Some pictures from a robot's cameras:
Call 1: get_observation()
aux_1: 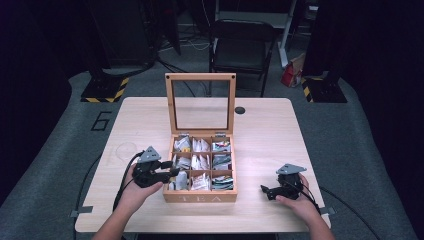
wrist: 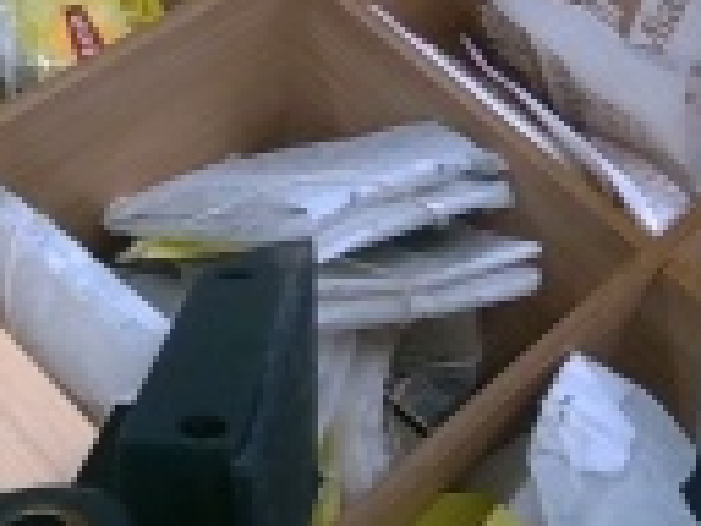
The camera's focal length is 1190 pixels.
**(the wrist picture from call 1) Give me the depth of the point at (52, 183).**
0.169 metres.

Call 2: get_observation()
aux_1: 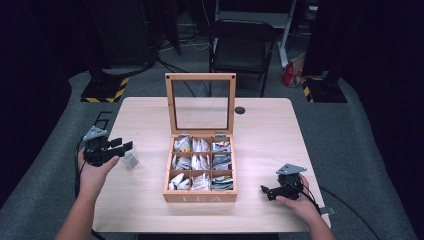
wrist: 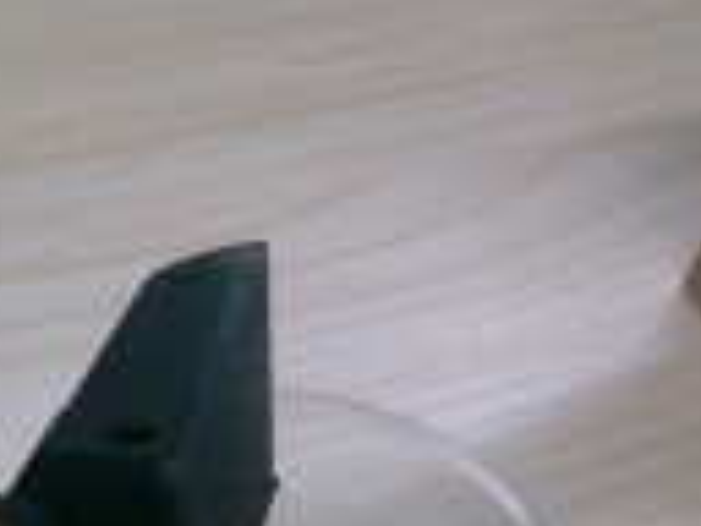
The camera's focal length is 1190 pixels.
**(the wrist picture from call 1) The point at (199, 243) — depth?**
Approximately 0.159 metres.

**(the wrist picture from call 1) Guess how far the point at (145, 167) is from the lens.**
The point at (145, 167) sits about 0.182 metres away.

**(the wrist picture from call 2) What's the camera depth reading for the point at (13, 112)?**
It's about 0.317 metres away.

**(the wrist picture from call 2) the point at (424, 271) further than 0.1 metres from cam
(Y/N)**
Y

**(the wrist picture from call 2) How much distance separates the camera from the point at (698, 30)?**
Estimated at 0.365 metres.

